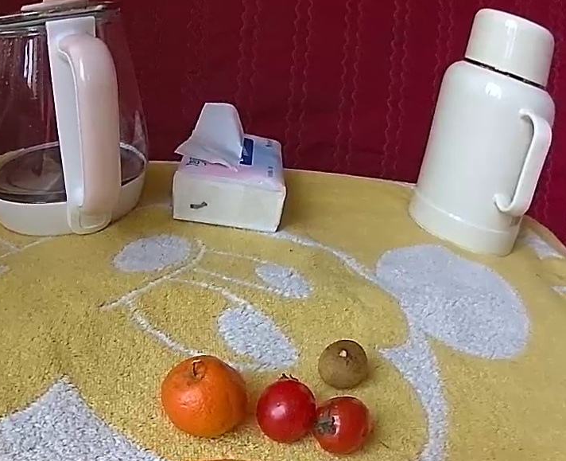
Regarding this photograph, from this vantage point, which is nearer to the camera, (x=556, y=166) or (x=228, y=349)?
(x=228, y=349)

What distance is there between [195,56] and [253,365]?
2.491ft

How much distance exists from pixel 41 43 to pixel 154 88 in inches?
23.15

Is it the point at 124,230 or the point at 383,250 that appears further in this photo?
the point at 383,250

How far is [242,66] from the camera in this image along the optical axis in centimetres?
90.4

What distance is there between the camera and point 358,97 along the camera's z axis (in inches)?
37.53

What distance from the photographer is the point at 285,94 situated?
0.93 m

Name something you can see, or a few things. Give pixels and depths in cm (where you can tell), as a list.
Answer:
- brown round fruit [343,364]: 24.9 cm
- tissue pack [227,181]: 40.2 cm
- small mandarin [204,394]: 20.0 cm
- cream thermos [487,134]: 43.3 cm
- glass kettle [59,114]

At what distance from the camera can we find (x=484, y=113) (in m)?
0.43

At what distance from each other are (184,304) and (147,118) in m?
0.69

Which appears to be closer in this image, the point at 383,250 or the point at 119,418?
the point at 119,418

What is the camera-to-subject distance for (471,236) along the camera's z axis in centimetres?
46.9

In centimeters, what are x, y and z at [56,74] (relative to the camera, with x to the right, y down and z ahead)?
(-15.0, -11.6, 30.3)

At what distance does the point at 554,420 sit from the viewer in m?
0.26

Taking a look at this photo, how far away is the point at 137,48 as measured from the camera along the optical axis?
0.86m

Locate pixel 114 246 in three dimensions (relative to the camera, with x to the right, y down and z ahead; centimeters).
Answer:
(-12.7, 0.9, 35.9)

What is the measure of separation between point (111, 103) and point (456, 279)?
296mm

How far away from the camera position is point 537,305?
386 mm
